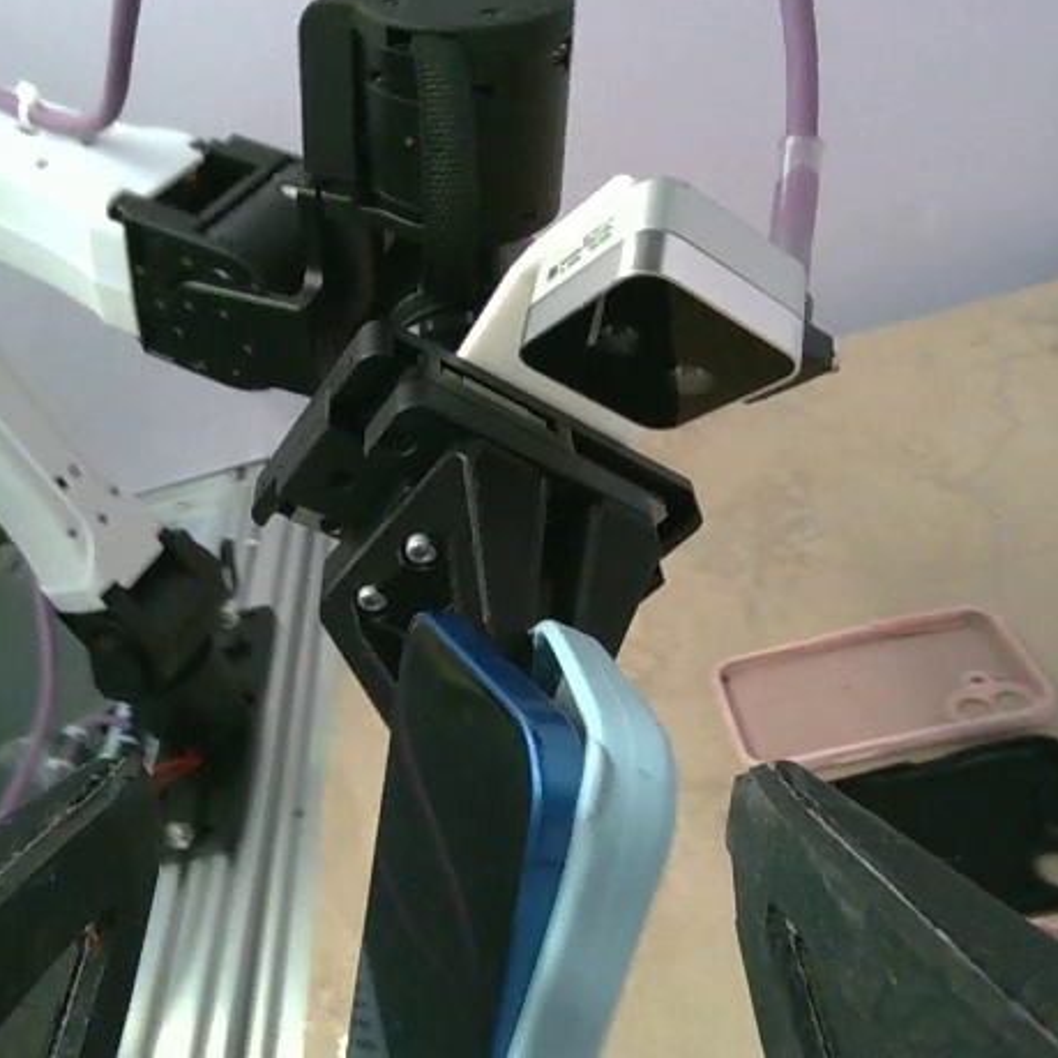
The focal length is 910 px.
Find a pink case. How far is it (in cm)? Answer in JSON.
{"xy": [930, 678], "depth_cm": 47.0}
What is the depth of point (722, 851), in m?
0.434
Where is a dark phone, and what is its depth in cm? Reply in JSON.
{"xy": [1017, 814], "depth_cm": 40.0}
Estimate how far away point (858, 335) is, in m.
0.736
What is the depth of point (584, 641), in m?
0.158
